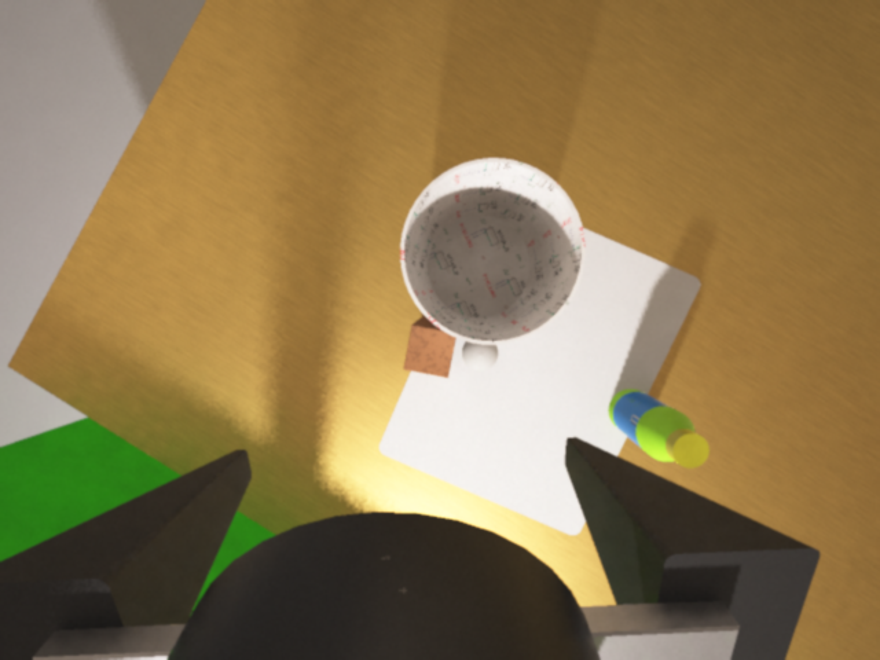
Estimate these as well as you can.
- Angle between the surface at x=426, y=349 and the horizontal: 0 degrees
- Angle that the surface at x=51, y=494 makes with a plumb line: 0 degrees
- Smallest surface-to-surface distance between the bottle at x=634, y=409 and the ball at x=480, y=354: 0.14 meters
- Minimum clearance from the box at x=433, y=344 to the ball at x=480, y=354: 0.01 meters
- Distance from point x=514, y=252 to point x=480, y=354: 0.12 meters
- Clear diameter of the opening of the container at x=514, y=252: 0.13 meters
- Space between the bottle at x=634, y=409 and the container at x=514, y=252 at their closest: 0.15 meters
